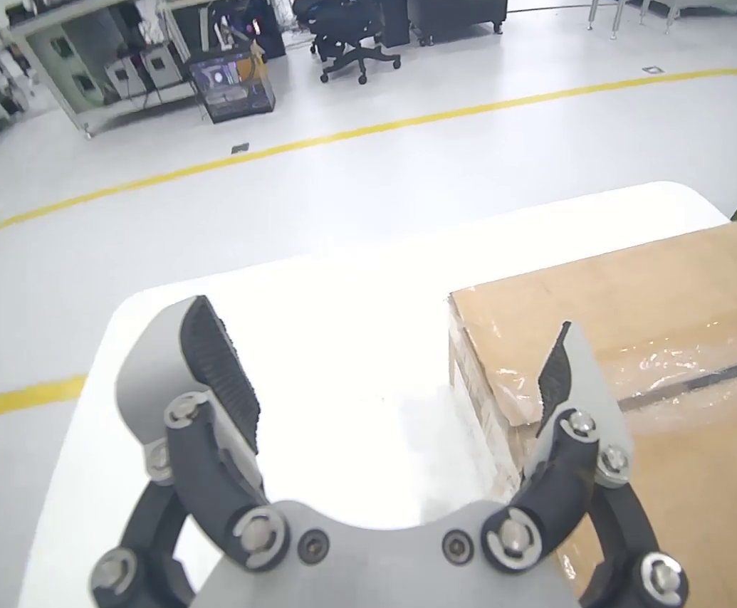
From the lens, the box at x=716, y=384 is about 18.5 cm away.
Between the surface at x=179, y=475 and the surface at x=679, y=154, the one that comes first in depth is the surface at x=179, y=475.
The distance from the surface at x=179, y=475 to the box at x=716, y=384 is 27.9 cm.
